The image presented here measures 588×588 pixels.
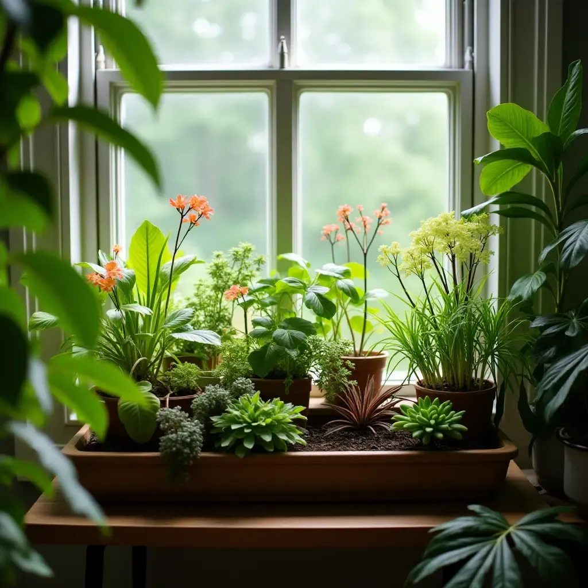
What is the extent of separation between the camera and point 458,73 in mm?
1638

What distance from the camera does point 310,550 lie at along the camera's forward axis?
162cm

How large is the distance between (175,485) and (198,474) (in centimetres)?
6

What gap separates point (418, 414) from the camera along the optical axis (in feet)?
4.07

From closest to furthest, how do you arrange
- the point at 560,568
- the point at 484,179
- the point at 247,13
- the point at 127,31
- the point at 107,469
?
the point at 127,31 → the point at 560,568 → the point at 107,469 → the point at 484,179 → the point at 247,13

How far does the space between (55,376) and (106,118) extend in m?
0.27

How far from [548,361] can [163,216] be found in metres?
1.14

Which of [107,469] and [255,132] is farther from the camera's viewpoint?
[255,132]

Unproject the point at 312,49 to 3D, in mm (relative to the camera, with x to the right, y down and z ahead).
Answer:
(56, -733, 1693)

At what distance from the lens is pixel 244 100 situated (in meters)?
1.70

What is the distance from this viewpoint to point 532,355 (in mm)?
1234

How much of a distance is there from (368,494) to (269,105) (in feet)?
3.68

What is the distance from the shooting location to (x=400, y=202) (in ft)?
5.67

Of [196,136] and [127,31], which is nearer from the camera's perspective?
[127,31]

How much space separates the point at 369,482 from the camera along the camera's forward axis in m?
1.20

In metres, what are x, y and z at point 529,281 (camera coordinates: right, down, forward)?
(0.54, -0.03, 1.29)

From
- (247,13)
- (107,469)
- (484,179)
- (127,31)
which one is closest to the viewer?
(127,31)

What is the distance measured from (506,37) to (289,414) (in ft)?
3.77

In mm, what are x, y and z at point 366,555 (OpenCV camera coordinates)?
(206, 746, 1614)

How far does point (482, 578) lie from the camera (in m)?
0.92

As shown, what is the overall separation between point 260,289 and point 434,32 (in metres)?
0.94

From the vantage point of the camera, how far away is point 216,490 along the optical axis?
1.21 meters

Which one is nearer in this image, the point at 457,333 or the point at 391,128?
the point at 457,333
